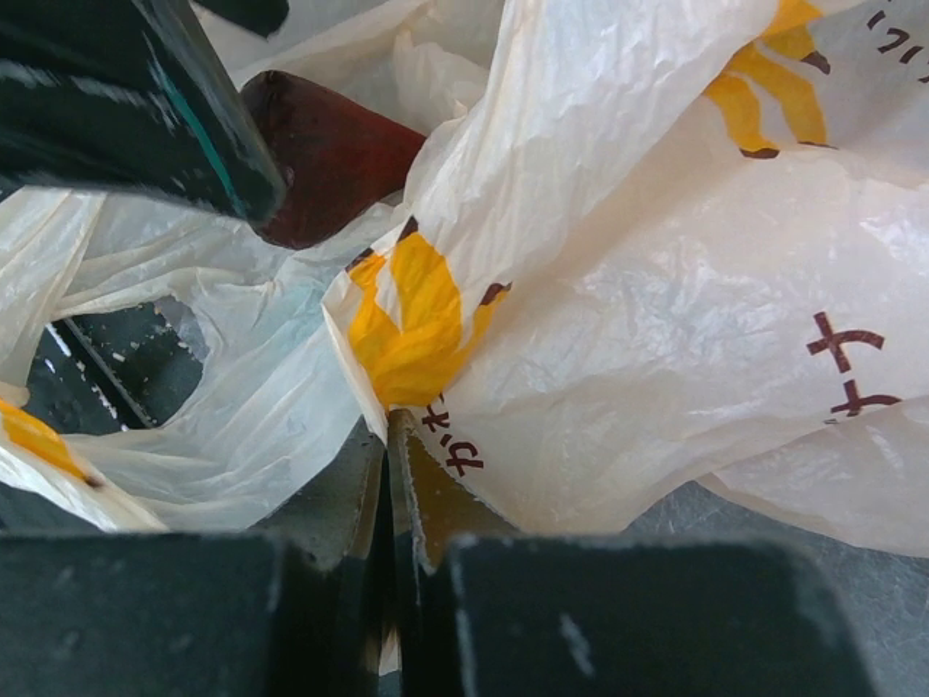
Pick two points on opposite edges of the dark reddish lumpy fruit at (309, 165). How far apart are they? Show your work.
True size: about 4.8 cm
Opposite edges: (273, 243), (342, 97)
Size in the image = sqrt((342 - 273)^2 + (243 - 97)^2) = 161 px
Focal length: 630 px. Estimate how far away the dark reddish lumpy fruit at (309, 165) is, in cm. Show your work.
Depth = focal length * true size / size in the image = 630 * 4.8 / 161 = 18.8 cm
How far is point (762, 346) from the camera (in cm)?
12.8
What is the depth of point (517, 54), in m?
0.113
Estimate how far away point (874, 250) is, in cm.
12.4
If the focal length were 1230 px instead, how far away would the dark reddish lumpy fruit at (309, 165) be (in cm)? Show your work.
Depth = focal length * true size / size in the image = 1230 * 4.8 / 161 = 36.7 cm
